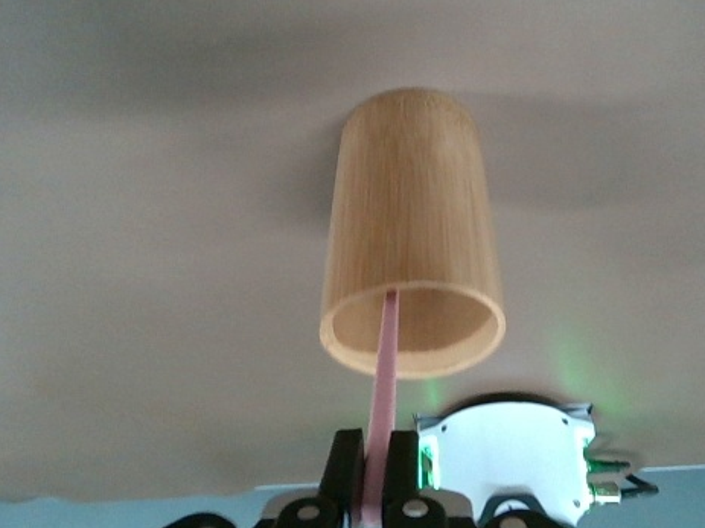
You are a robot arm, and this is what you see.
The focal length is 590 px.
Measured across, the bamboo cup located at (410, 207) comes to 7 cm.
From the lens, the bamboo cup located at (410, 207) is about 26 cm away.
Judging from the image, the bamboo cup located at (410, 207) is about 15 cm long.
